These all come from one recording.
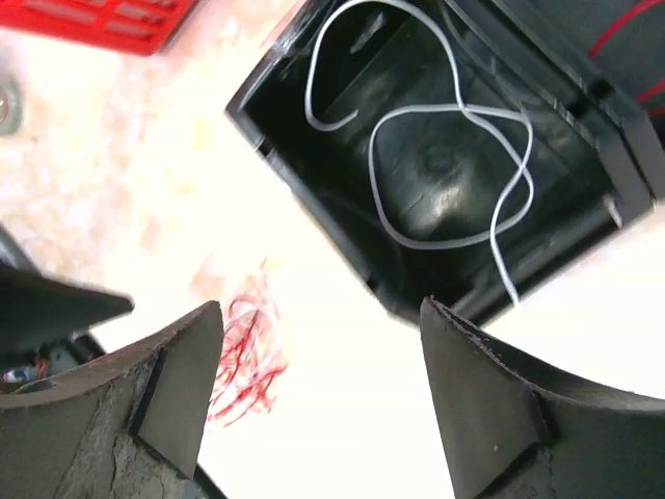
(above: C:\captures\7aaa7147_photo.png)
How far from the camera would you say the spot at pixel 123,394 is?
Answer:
7.5 cm
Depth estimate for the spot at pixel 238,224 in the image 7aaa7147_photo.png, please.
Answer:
32.1 cm
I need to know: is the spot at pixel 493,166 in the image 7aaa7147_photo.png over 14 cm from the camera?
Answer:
yes
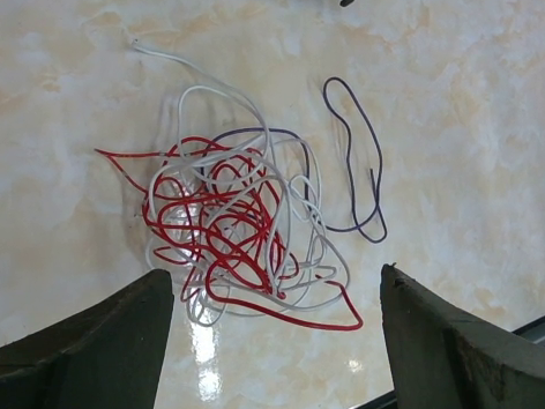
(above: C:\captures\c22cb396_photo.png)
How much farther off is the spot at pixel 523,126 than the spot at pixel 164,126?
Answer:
19.1 cm
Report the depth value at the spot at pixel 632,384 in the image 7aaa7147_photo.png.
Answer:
22.7 cm
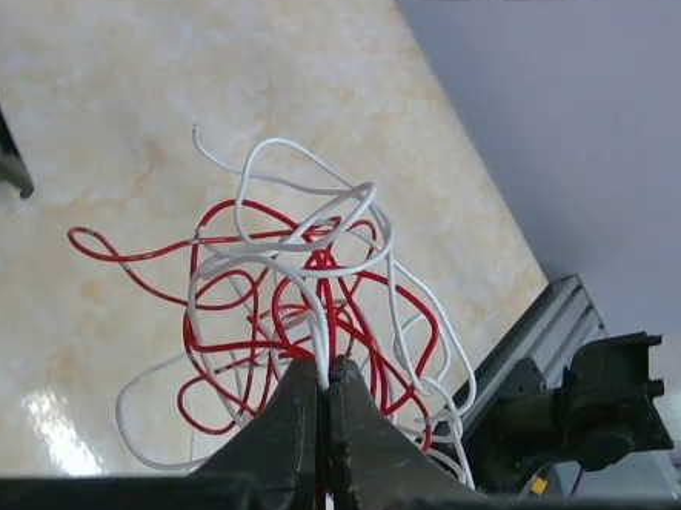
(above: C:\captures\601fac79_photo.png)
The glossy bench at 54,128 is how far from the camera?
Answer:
35.6 cm
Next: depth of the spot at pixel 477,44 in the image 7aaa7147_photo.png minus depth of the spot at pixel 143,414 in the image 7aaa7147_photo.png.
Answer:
9.4 cm
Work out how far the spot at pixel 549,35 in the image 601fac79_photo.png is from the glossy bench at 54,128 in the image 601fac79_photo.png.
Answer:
56.5 cm
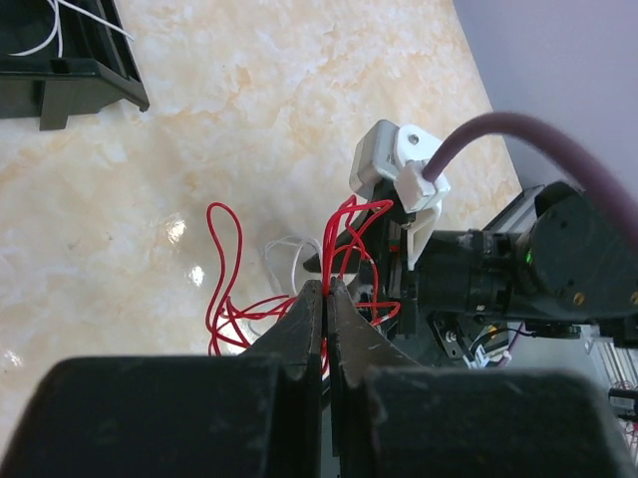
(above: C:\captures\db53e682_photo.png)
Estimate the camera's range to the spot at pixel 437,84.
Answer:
53.8 cm
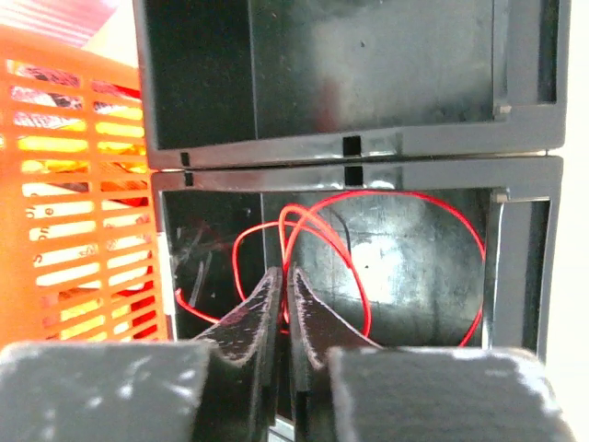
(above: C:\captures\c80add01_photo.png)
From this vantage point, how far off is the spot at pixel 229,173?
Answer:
15.5 cm
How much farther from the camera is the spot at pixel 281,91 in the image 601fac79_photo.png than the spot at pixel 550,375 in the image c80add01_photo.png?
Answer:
48.5 cm
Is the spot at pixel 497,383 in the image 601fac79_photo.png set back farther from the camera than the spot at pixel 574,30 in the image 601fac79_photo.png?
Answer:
no
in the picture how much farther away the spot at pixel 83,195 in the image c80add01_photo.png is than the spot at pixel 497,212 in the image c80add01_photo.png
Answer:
13.6 cm
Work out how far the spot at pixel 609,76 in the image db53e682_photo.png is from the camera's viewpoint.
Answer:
56.1 cm
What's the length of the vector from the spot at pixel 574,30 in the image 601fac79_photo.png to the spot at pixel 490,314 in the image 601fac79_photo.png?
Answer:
33.8 cm
